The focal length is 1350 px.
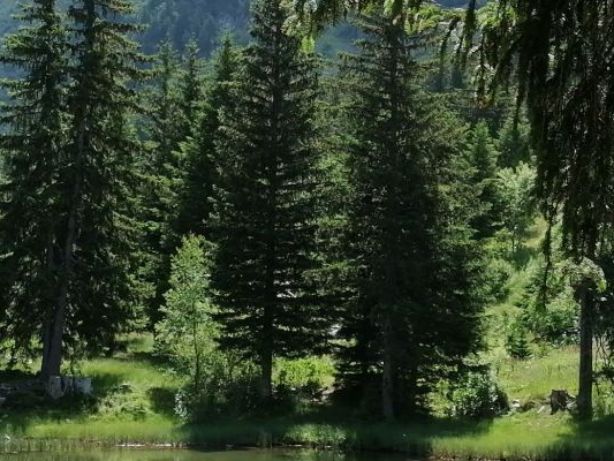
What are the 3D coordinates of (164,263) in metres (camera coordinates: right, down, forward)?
(-4.75, 1.09, 44.94)

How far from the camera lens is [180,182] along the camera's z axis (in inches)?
1779

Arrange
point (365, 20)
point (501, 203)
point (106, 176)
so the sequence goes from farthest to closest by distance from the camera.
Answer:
point (501, 203) → point (106, 176) → point (365, 20)

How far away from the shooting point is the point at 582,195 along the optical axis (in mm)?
6615

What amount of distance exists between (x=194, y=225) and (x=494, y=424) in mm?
15825

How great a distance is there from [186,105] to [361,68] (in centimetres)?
2479

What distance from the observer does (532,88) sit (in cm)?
645

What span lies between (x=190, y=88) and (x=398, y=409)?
2762cm

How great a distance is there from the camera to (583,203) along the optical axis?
21.8 feet

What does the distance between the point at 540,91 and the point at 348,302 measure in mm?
29398

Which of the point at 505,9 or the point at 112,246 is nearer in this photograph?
the point at 505,9

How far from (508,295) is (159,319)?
16.0 metres

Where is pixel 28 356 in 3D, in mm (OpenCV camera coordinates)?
(-8205, 3712, 39811)

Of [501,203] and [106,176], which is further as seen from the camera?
[501,203]

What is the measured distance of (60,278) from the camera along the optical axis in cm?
3655

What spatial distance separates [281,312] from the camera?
121 ft

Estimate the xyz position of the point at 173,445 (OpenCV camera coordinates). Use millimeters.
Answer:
(-3108, 4999, 31446)

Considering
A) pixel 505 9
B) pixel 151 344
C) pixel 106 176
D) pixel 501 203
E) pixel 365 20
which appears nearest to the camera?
pixel 505 9

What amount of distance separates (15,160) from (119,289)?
4753 mm

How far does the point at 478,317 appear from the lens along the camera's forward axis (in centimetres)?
3500

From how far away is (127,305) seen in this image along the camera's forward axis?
38538mm

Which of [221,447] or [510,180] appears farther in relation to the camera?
[510,180]

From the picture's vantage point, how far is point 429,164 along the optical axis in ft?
109
